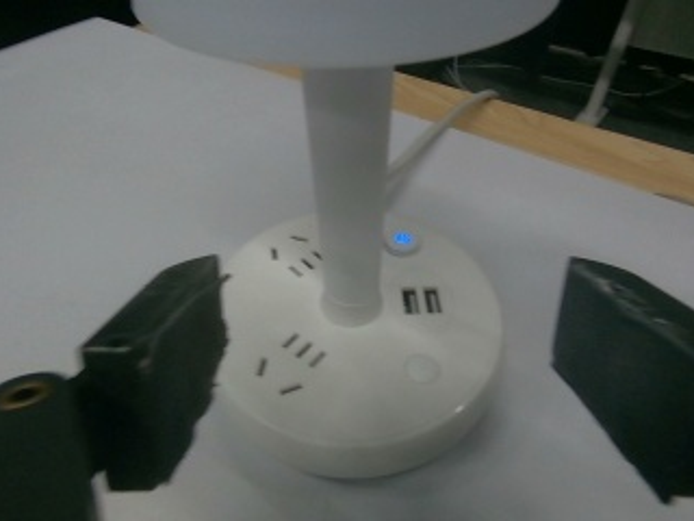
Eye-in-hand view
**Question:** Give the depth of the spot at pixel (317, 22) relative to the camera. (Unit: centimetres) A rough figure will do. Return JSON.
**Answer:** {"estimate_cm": 7}

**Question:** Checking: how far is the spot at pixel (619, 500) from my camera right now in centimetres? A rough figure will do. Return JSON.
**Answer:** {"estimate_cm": 16}

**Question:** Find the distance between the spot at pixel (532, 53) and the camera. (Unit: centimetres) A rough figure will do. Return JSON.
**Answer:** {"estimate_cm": 171}

